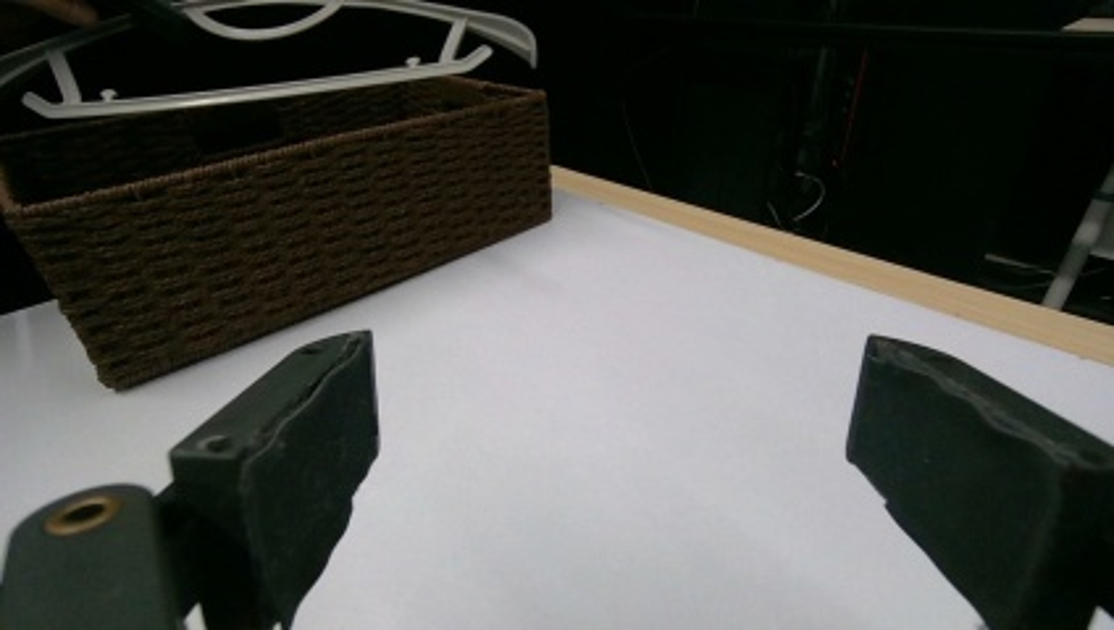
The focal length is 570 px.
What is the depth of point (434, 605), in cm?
23.5
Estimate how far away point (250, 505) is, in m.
0.062
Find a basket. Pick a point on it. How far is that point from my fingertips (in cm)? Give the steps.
Where the fingertips would meet: pixel (600, 359), depth ≈ 11.2 cm
Basket: pixel (211, 221), depth ≈ 36.0 cm
Ahead = object depth − fingertip depth = 36.0 − 11.2 = 24.8 cm
Right of the fingertips ≈ -22.7 cm
Down from the fingertips ≈ -6.9 cm
Distance = √(ahead² + right² + down²) = √(24.8² + (-22.7)² + (-6.9)²) = 34.3 cm
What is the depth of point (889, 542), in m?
0.245
